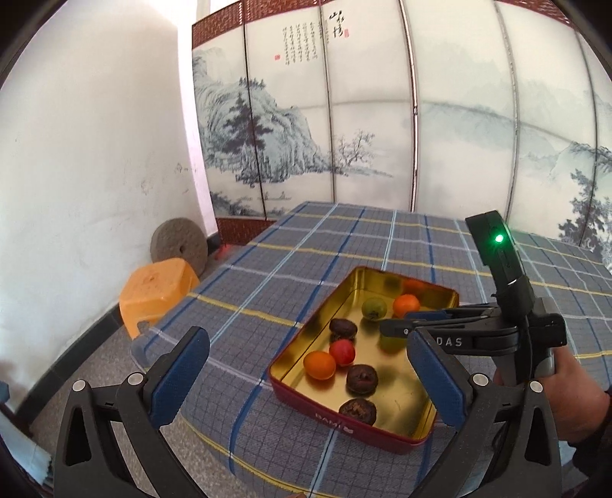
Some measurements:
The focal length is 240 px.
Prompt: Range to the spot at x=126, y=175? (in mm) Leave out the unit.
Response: 1074

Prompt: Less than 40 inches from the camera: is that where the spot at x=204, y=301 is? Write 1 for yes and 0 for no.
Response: 1

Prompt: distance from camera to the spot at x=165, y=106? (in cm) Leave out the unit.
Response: 116.6

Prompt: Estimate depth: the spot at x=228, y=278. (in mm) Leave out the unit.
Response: 460

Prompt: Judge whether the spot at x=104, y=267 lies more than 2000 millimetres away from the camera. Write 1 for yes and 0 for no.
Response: 0

